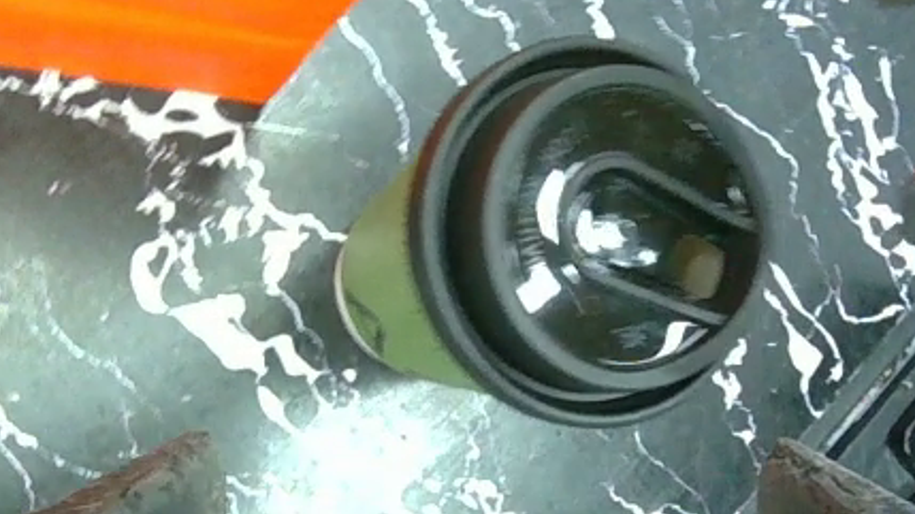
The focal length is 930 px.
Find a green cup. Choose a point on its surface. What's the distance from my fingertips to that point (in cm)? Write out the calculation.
Where the fingertips would meet: at (488, 453), depth ~ 14.9 cm
Green cup: at (549, 276), depth ~ 19.2 cm
Forward = object depth - fingertip depth = 19.2 - 14.9 = 4.3 cm
Right of the fingertips ~ 1.2 cm
Down from the fingertips ~ -3.2 cm
Distance = sqrt(forward**2 + right**2 + down**2) = sqrt(4.3**2 + 1.2**2 + (-3.2)**2) = 5.5 cm
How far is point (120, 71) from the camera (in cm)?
26.2
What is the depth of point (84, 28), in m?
0.231
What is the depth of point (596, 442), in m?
0.340
